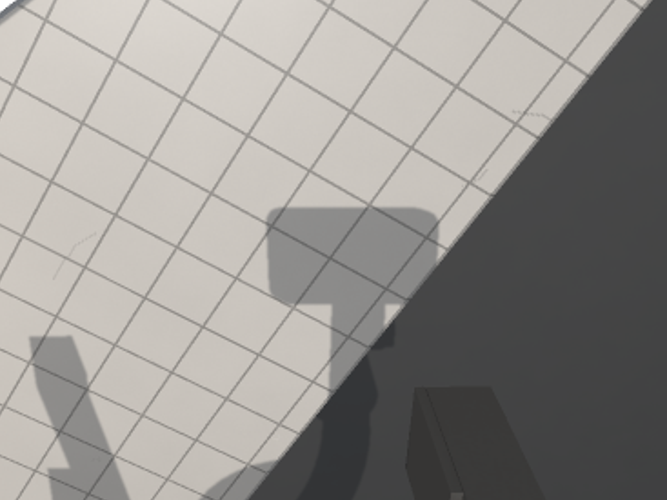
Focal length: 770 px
how far away is the point at (133,110) from the camera in this shot
(Unit: centimetres) A rough figure will do. Format: JSON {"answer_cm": 19}
From the viewpoint of this shot, is the point at (46,279) under 10 cm away? Format: JSON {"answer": false}
How far is the point at (277,297) from where the picture was taken? (Unit: centimetres) A rough figure will do. Format: JSON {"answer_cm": 22}
From the camera's point of view, is the point at (351,73) more than 8.5 cm away? Format: JSON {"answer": true}
In this picture, how far from the camera is the point at (113,219)? (Unit: centimetres) A rough figure will do. Format: JSON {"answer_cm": 21}
